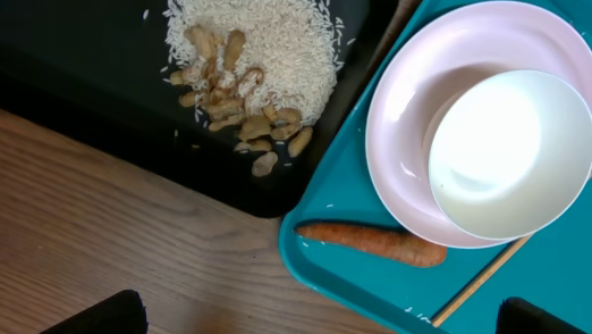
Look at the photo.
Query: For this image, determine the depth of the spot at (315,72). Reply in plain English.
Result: I'd say 27.0 centimeters.
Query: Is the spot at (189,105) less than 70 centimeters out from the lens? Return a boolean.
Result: True
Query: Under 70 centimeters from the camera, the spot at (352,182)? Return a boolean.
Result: True
